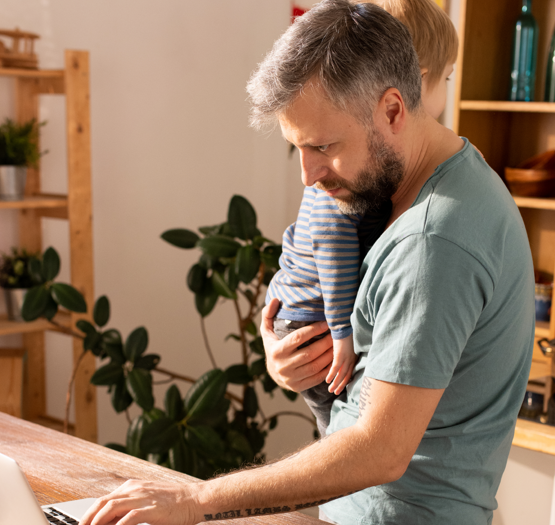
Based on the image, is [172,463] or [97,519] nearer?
[97,519]

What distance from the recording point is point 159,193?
3.22 metres

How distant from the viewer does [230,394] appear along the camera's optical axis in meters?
2.81

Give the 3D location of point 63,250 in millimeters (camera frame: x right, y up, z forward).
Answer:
(-931, 51, 2903)

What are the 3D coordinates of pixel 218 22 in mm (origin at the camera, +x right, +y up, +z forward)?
(-293, 1198, 3340)

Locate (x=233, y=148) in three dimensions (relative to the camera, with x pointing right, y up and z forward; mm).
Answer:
(-227, 595, 3478)

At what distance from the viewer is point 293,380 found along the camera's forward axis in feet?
4.35

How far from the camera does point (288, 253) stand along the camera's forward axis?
55.8 inches

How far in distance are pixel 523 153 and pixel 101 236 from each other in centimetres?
183

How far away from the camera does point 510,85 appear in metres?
2.47

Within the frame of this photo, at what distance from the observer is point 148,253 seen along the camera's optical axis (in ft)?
10.5

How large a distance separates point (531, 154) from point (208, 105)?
158cm

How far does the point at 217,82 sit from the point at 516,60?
154cm

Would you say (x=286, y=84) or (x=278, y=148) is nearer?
(x=286, y=84)

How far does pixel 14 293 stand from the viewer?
8.40 feet

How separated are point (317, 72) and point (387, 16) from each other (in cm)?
14

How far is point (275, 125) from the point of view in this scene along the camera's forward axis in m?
1.04

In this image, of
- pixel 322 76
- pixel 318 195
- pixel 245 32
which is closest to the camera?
pixel 322 76

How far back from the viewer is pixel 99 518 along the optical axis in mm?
953

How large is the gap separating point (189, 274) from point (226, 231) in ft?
0.72

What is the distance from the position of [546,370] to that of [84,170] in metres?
1.87

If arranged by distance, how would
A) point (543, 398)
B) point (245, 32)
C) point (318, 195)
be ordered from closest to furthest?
point (318, 195) < point (543, 398) < point (245, 32)
